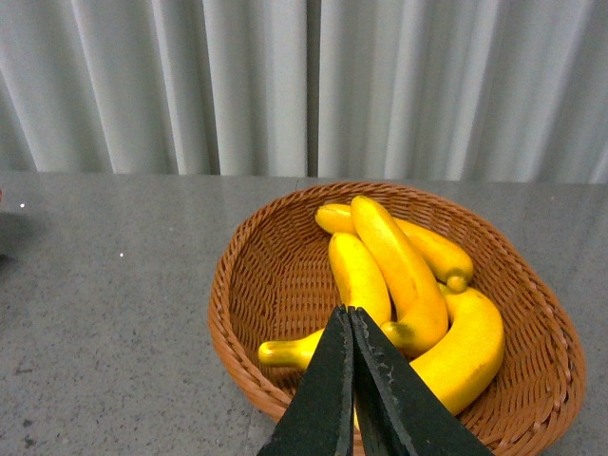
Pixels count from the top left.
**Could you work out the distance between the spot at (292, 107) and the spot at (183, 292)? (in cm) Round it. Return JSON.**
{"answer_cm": 36}

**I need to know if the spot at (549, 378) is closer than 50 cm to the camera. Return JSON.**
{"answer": true}

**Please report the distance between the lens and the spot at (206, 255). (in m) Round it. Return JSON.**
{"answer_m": 0.44}

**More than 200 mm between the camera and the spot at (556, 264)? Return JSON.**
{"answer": true}

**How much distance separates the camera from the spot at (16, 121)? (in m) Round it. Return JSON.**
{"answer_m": 0.67}

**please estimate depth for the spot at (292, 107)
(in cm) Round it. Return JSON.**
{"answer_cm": 60}

